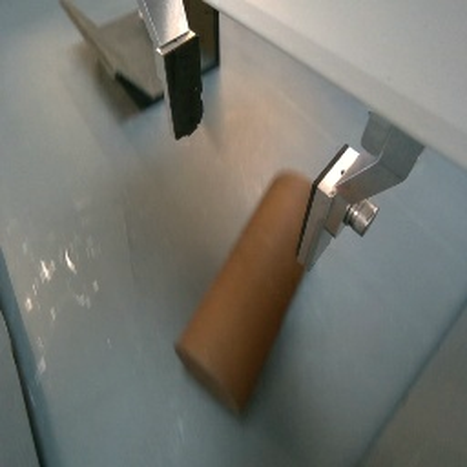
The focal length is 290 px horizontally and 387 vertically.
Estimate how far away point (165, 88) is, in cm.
15.7
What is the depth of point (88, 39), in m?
0.241
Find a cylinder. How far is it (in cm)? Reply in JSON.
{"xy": [227, 342], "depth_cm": 12.9}
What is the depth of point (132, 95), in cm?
26.6
